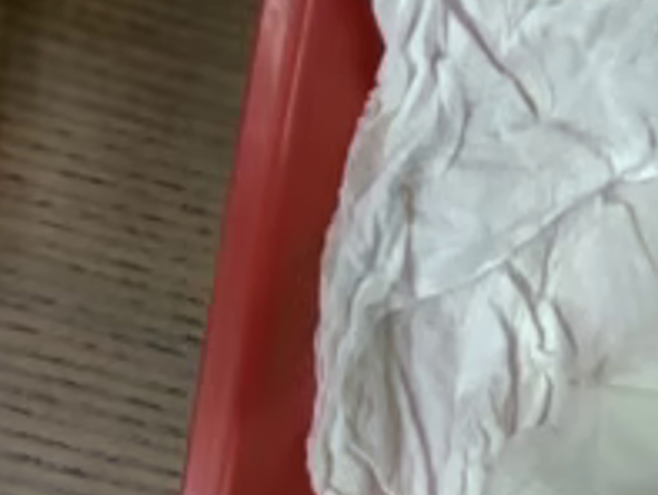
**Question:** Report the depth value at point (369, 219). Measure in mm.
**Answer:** 108 mm

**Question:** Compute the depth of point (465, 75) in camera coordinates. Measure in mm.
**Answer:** 101 mm

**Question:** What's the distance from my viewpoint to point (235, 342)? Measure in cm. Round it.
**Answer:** 12 cm

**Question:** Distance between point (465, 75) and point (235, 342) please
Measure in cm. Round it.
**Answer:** 4 cm

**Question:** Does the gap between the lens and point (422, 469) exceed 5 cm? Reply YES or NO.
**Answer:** YES

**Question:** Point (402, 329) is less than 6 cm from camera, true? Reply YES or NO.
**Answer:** NO

